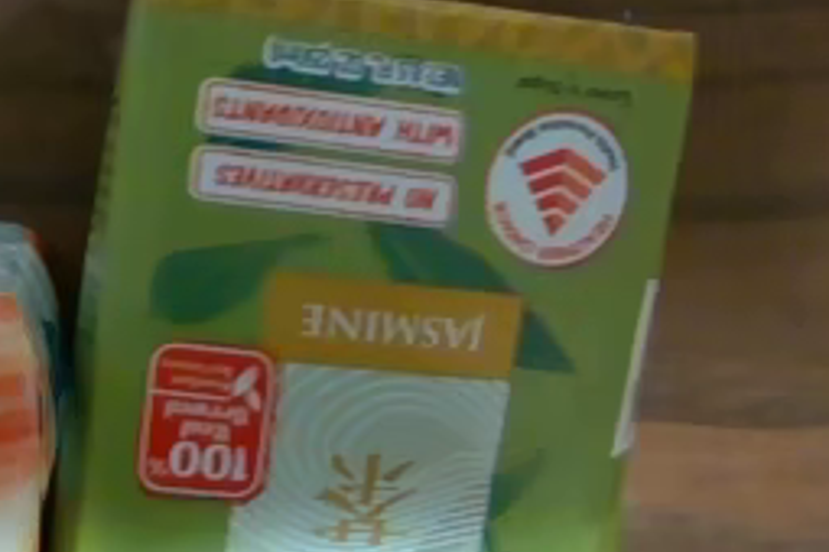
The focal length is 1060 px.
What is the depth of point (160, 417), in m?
0.10
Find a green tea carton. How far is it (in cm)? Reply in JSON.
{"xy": [388, 170], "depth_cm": 9.8}
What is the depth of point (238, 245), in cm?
9.8
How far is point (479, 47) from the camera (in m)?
0.10
